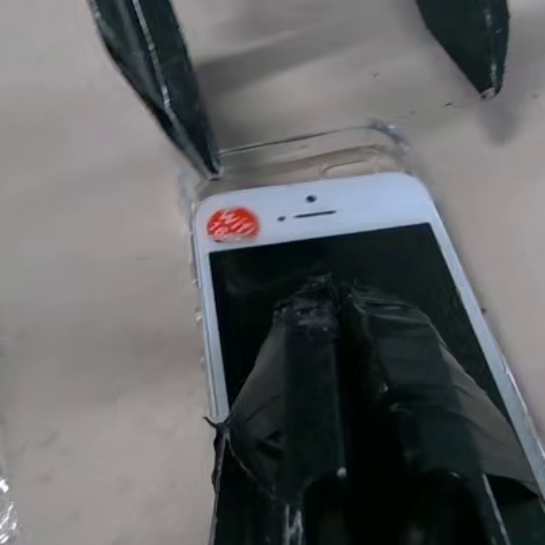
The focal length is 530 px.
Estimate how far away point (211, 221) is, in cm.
12.6
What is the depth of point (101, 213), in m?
0.139
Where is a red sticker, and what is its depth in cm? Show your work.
Pixel: (231, 224)
Opposite edges: (206, 227), (257, 220)
Size in the image = √((257 − 206)² + (227 − 220)²) = 51 px
Actual size ≈ 1.2 cm
Distance = focal length × actual size ÷ size in the image = 530 × 1.2 ÷ 51 = 12.5 cm
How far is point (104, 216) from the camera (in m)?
0.139
